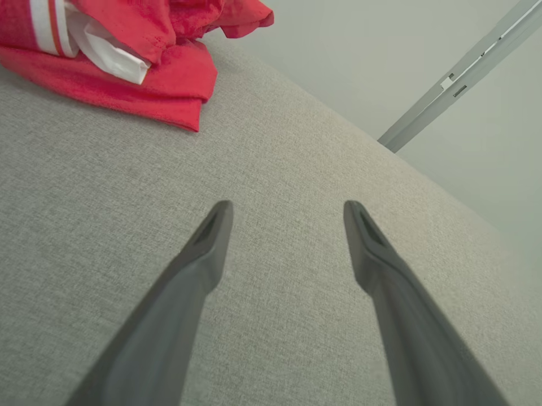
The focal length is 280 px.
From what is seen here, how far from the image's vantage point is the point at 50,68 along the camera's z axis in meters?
0.18

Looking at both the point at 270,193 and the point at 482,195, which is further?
the point at 482,195

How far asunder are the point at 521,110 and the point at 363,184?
66.3 centimetres

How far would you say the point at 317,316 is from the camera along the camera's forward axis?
0.20 meters

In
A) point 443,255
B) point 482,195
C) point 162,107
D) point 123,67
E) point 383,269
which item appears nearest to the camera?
point 383,269

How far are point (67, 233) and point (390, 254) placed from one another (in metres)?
0.17

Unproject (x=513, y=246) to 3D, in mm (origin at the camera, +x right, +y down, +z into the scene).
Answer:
(487, 89, 531)

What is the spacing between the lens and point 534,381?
0.965 feet

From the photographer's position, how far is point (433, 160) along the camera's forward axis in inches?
31.92

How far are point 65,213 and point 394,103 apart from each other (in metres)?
0.77

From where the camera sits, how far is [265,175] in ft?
0.84

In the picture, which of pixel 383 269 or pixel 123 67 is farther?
pixel 123 67

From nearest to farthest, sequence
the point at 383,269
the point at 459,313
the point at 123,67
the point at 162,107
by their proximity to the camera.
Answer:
the point at 383,269 < the point at 123,67 < the point at 162,107 < the point at 459,313

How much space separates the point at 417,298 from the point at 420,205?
14.49 inches

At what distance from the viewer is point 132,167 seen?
0.20m

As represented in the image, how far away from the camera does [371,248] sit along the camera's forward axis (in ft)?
0.27

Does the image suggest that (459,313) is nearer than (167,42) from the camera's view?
No

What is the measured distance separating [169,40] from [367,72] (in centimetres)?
61.3

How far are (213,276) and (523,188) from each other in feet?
3.53

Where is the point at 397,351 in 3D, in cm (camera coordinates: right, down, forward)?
(3.0, 3.5, 6.5)

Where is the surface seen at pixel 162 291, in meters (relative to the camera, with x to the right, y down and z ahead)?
(-0.026, 0.021, 0.068)

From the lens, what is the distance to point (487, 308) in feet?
1.05

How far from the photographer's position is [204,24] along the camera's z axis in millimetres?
239
